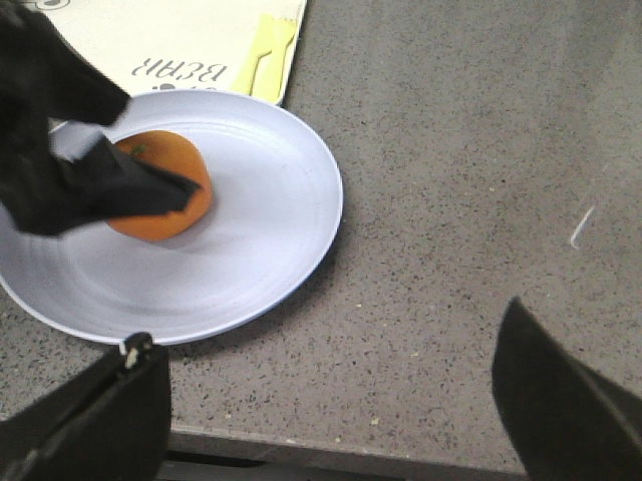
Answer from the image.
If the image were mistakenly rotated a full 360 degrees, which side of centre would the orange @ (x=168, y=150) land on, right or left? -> Left
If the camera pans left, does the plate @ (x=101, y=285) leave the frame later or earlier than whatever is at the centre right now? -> Later
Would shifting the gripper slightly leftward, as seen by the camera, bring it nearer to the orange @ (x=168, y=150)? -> Yes
